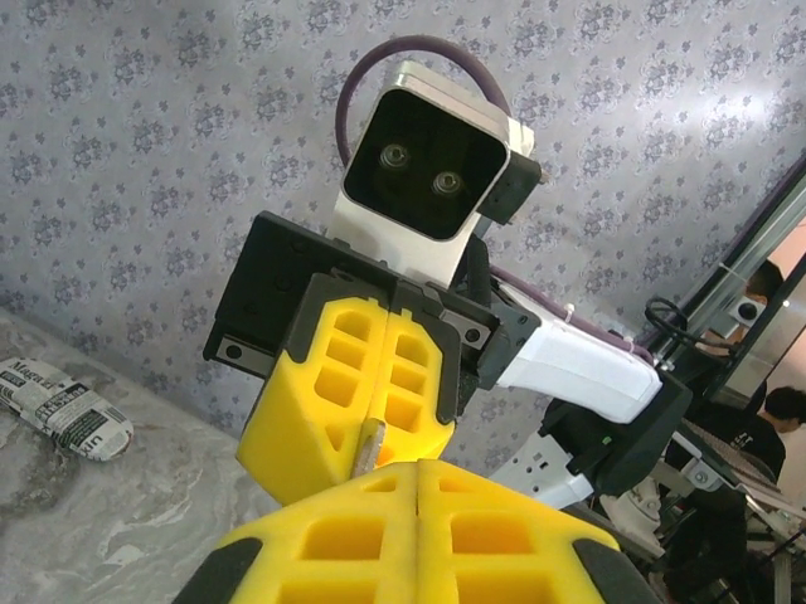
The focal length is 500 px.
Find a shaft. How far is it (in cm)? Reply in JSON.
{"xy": [368, 449], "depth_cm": 11.0}
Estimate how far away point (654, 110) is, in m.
0.667
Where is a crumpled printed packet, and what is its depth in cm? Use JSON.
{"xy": [63, 409], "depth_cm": 53.4}
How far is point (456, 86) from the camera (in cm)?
14.9
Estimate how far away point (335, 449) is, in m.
0.114
